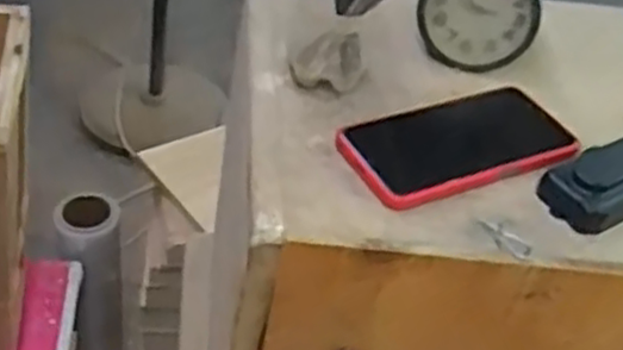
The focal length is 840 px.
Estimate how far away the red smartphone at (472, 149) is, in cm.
57.8
